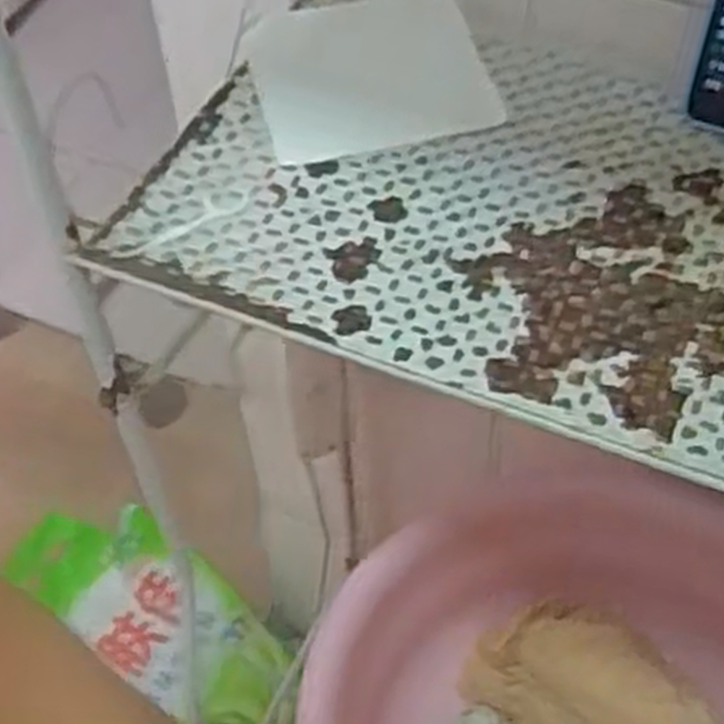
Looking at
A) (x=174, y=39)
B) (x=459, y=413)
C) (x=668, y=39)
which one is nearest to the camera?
(x=668, y=39)

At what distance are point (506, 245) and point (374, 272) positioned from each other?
6.2 cm

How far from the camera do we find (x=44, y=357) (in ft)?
5.376

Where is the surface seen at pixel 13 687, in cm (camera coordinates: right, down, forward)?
(-8.4, 7.9, 26.7)

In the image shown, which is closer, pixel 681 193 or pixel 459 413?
pixel 681 193

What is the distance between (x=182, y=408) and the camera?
5.168 ft

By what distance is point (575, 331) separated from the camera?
48.3cm

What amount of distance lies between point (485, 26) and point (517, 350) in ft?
0.730

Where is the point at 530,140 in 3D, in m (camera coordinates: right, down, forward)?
(0.082, -0.104, 0.564)

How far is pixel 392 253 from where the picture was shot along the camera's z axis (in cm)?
52.4

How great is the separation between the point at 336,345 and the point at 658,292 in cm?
14.2

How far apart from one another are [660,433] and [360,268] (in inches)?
6.15

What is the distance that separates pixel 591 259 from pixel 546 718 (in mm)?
398

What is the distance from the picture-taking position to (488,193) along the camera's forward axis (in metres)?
0.544

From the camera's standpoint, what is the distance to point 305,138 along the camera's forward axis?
0.574 metres

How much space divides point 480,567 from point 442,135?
35.7 centimetres

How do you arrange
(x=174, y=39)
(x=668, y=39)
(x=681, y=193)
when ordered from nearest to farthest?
(x=681, y=193)
(x=668, y=39)
(x=174, y=39)

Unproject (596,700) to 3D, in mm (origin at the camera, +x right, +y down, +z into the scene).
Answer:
(164, 236, 755)

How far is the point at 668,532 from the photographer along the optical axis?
0.758 metres

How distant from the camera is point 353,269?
52.0 centimetres

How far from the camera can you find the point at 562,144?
22.09 inches

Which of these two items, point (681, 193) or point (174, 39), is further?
point (174, 39)
